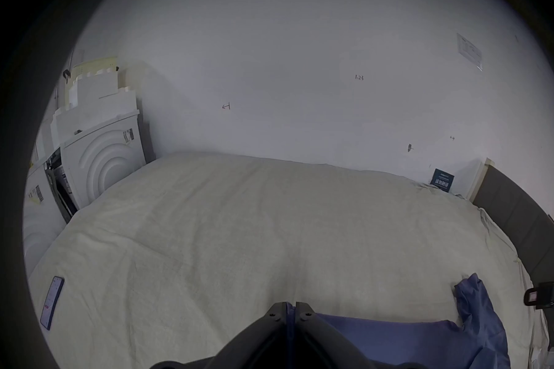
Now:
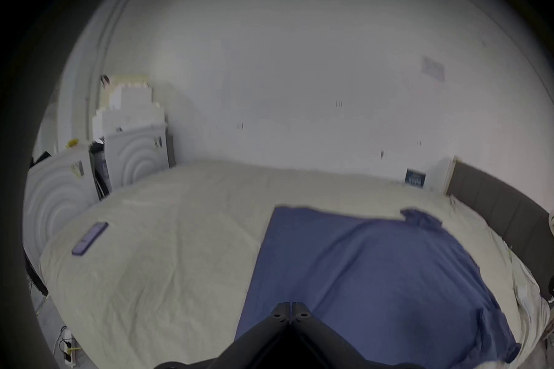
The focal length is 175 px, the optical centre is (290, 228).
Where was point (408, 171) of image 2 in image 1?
[436, 171]
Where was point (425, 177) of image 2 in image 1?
[453, 179]
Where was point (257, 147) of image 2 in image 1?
[249, 133]
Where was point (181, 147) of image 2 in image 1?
[159, 136]
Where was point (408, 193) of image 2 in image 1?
[440, 207]
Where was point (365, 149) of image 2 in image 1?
[389, 141]
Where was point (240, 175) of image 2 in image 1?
[222, 179]
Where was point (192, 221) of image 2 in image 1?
[143, 299]
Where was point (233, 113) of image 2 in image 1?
[217, 91]
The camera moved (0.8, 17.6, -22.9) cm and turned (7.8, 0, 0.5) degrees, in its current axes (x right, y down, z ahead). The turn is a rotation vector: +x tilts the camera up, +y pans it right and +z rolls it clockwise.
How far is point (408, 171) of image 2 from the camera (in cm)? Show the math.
Same point in image 1: (436, 171)
Lens distortion: too large to triangulate
Depth by eye ≈ 103.0 cm
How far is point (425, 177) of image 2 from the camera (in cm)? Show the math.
Same point in image 1: (453, 179)
Lens distortion: too large to triangulate
Depth by eye ≈ 102.1 cm
